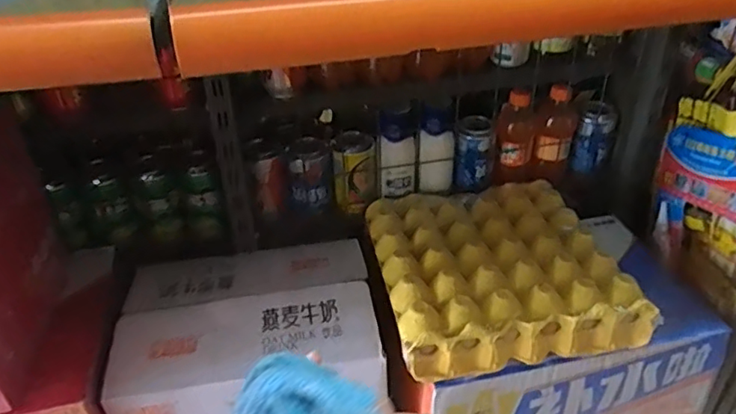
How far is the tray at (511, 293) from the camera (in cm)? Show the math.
Endpoints: (401, 351), (656, 307)
Real size ~ 34.3 cm
Size in pixels = sqrt((656 - 401)**2 + (351 - 307)**2) = 259 px
Focal length ~ 570 px
Distance = focal length * real size / size in pixels = 570 * 34.3 / 259 = 75.5 cm
